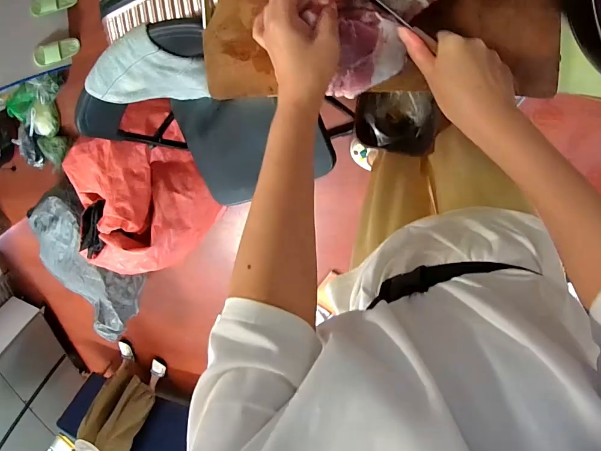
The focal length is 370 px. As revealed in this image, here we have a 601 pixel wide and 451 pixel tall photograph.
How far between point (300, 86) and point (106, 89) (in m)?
0.520

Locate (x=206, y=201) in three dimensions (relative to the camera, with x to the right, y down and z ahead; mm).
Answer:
(-316, -77, 1206)

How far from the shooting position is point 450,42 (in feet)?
0.905

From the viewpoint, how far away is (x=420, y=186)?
806 millimetres

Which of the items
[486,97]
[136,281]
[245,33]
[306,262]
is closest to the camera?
[486,97]

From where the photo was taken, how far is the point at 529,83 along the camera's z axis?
0.360m

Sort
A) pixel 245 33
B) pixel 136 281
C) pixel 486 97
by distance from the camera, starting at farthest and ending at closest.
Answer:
pixel 136 281, pixel 245 33, pixel 486 97

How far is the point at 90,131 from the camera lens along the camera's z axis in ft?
2.314

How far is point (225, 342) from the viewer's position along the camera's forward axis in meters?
0.281

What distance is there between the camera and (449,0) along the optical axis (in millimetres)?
338

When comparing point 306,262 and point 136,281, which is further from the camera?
point 136,281

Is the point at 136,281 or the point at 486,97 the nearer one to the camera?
the point at 486,97

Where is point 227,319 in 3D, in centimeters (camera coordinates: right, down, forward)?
(-6.2, 7.7, 29.8)

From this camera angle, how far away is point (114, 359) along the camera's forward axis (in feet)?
9.365

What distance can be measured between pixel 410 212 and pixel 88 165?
113.0 centimetres

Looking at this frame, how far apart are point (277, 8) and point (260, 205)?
0.182 m

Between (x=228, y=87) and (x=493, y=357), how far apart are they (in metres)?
0.429

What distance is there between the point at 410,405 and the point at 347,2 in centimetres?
36.9

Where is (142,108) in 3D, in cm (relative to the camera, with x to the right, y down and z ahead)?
(-55.1, -38.6, 113.7)

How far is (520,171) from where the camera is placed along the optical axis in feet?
0.813

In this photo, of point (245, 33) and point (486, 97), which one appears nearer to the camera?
point (486, 97)

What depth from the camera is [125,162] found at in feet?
3.464

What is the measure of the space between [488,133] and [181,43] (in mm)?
525
